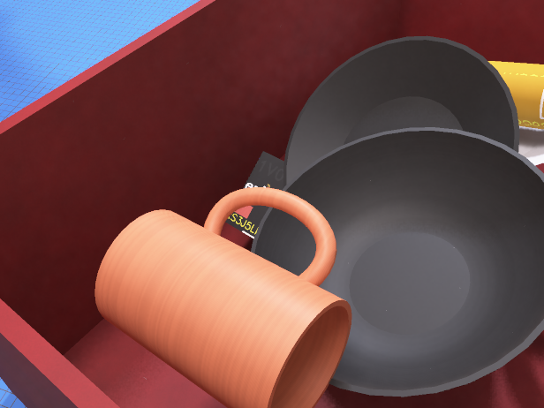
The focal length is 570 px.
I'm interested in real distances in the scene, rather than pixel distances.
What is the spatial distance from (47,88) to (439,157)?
0.550 metres

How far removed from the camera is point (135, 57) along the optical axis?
38.3cm

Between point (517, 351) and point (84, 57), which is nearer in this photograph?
point (517, 351)

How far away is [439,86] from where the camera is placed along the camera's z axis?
42.1 centimetres

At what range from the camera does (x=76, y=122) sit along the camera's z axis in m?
0.365

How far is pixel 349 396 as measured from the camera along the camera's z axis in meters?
0.439

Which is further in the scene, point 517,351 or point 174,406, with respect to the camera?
point 174,406

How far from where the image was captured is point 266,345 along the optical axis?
24.0 centimetres

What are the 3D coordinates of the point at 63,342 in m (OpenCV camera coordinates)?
(-0.171, 0.113, 0.456)

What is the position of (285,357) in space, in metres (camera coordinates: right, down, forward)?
(0.005, 0.063, 0.235)

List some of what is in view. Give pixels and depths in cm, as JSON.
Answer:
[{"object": "mug", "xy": [230, 307], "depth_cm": 25.3}, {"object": "bowl", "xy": [430, 255], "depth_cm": 36.8}]

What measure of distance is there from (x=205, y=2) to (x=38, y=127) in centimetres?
16.2

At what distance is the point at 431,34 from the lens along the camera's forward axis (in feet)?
2.308

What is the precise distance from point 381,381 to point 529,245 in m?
0.114

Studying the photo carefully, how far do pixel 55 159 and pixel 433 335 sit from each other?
0.258 m

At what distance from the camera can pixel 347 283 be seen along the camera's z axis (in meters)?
0.377

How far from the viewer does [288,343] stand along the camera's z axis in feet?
0.778
